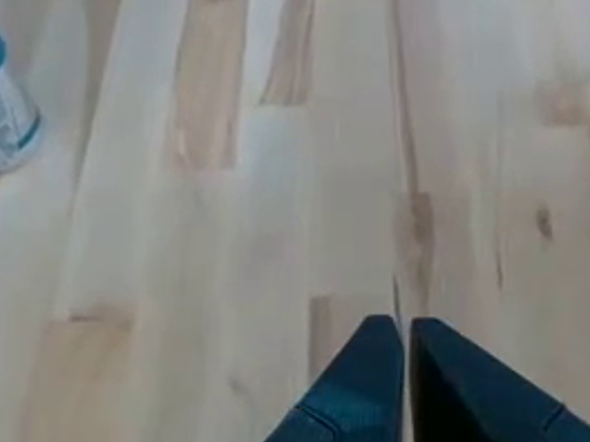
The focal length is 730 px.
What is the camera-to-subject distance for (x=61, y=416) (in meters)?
0.349

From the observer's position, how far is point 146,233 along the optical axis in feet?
1.317

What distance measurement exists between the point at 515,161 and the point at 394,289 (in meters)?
0.110

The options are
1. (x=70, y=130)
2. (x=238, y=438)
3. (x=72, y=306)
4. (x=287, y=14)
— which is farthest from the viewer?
(x=287, y=14)

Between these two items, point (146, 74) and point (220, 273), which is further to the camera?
point (146, 74)

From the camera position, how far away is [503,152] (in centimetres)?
41.7

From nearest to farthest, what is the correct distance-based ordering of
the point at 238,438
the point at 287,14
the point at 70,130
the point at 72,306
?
the point at 238,438
the point at 72,306
the point at 70,130
the point at 287,14

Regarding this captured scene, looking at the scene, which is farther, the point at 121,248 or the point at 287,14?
the point at 287,14

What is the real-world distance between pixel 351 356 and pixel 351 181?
32.6 cm

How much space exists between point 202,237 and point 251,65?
12.9 centimetres

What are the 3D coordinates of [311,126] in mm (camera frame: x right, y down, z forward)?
(11, -57, 435)

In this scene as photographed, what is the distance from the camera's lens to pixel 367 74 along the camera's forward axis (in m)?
0.455

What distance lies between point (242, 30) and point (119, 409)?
0.258 meters

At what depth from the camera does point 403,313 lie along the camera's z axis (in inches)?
14.43

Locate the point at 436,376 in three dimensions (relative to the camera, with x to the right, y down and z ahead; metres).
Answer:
(0.017, 0.018, 0.084)

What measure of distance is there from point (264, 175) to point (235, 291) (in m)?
0.075

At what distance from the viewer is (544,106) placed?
434 mm

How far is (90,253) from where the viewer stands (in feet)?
1.301

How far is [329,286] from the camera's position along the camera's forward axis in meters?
0.377

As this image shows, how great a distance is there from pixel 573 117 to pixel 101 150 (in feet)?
0.924

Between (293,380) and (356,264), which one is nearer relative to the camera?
(293,380)

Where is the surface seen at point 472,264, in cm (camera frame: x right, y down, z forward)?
(9.5, 2.3, 37.9)

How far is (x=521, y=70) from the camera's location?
1.479 feet
